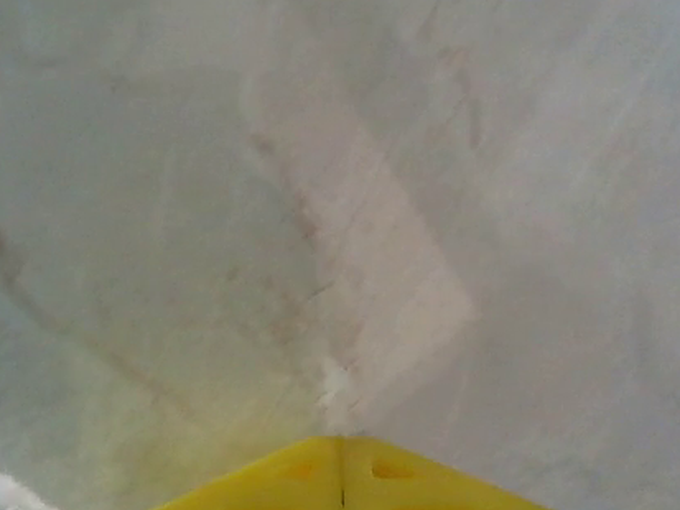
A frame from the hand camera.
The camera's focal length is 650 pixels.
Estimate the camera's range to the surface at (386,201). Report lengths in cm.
About 8.4 cm.
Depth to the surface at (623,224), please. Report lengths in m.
About 0.106 m.
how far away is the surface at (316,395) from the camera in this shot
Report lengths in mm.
About 95 mm.
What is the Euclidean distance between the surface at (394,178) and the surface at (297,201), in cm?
About 1.3 cm.
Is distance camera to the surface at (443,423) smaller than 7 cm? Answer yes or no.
No.
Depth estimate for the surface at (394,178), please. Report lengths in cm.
About 8.3 cm.
